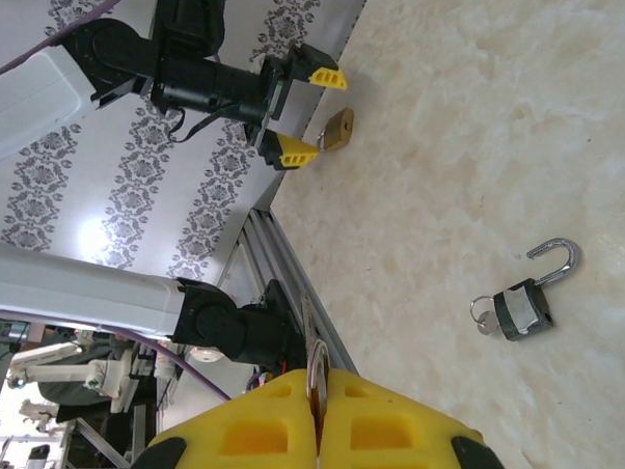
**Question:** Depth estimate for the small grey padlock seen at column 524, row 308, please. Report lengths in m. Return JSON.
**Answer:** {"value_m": 0.249}

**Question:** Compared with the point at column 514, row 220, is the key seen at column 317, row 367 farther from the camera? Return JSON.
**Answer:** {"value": false}

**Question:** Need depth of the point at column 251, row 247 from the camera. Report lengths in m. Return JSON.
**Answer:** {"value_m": 0.714}

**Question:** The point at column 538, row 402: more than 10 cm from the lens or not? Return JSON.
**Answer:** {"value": true}

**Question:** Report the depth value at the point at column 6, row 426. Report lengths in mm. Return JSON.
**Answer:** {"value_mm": 3082}

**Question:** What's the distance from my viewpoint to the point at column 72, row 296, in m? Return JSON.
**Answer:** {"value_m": 0.384}

